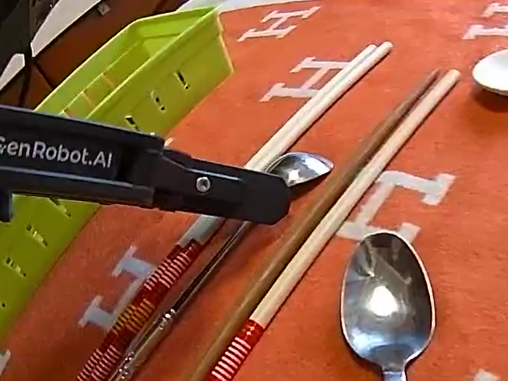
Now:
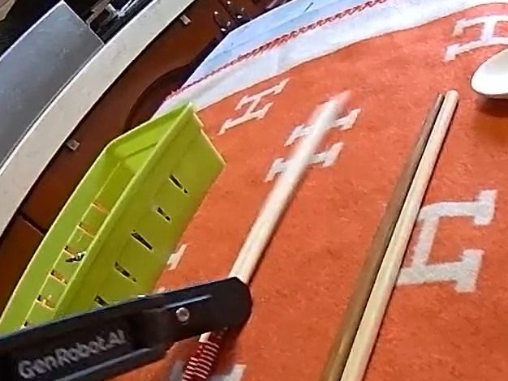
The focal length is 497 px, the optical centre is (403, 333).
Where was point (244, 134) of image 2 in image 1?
[260, 48]
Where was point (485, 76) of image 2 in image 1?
[489, 66]
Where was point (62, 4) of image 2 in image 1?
out of view
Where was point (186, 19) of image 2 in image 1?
out of view
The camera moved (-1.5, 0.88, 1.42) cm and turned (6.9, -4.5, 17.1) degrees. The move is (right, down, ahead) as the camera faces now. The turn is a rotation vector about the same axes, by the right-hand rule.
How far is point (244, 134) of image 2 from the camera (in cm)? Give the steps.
Match in image 1: (260, 48)
Lens distortion: too large to triangulate
Depth by eye ~ 29.5 cm
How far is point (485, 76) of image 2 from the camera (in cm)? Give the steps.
Match in image 1: (489, 66)
Lens distortion: too large to triangulate
Depth by eye ~ 19.6 cm
